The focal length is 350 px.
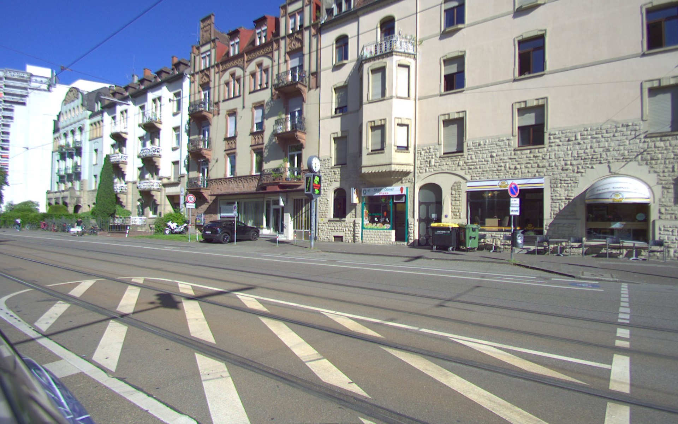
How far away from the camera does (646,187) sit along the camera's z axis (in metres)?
14.2

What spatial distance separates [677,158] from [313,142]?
19.2m

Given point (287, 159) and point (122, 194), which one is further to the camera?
point (122, 194)

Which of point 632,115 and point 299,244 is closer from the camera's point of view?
point 632,115

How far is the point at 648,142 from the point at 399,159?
433 inches

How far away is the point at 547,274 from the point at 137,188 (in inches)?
1651

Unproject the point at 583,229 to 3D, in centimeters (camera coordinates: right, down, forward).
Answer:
(1128, 83, 1591)

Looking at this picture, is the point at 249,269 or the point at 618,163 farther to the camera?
the point at 618,163

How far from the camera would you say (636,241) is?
1489 cm

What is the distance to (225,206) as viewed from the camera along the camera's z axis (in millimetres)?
30960

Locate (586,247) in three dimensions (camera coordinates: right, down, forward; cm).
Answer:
(1118, 158, 1558)

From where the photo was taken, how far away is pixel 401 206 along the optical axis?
25.0 meters

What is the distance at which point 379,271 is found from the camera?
38.1ft

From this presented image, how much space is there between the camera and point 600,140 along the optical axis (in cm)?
1570

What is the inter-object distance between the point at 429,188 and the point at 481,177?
114 inches

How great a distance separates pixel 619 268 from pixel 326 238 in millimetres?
16016

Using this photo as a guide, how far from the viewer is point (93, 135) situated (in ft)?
160

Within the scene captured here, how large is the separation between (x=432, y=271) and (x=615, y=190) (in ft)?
29.6

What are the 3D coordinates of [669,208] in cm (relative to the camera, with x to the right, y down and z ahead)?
(1360, -8, 1427)

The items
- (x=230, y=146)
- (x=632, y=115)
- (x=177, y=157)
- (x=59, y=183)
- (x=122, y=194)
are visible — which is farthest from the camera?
(x=59, y=183)

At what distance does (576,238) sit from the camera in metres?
15.7

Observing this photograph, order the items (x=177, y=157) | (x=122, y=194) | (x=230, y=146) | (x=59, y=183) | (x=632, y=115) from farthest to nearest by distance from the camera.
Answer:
(x=59, y=183) → (x=122, y=194) → (x=177, y=157) → (x=230, y=146) → (x=632, y=115)

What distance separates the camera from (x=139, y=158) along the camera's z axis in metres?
40.6
